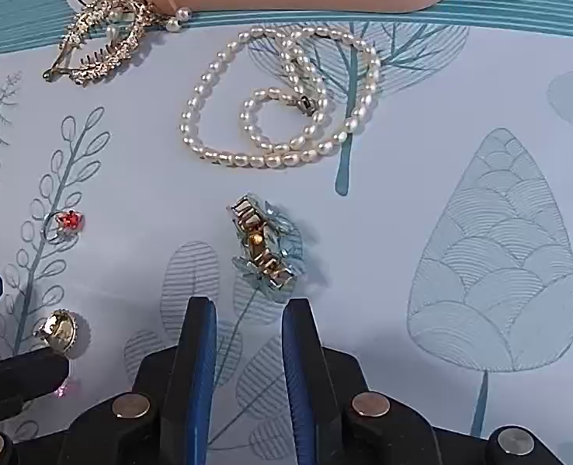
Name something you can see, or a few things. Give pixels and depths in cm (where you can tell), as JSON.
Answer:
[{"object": "tree-print cloth", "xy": [496, 272], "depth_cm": 14.7}, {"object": "blue flower clip", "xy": [261, 244], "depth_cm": 15.6}, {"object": "pearl necklace", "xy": [279, 99]}]

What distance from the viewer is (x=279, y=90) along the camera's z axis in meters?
0.191

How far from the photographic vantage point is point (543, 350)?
134mm

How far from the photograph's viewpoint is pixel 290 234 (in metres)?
0.170

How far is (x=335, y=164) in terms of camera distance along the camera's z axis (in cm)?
17.6

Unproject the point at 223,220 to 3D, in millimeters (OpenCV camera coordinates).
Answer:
(-24, -5, 179)

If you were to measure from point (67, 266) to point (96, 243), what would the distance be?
18mm

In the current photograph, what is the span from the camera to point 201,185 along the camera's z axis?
187 mm

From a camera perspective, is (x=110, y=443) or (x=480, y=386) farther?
(x=480, y=386)

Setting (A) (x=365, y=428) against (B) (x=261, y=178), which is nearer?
(A) (x=365, y=428)

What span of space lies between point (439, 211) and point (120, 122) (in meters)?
0.148

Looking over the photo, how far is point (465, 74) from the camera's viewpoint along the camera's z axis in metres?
0.175

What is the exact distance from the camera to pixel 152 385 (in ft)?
0.285

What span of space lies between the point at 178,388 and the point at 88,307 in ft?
0.372

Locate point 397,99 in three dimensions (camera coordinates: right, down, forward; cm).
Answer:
(4.4, -5.1, 17.8)

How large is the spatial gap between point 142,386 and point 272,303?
80mm

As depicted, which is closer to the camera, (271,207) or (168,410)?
(168,410)

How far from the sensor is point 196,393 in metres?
0.084
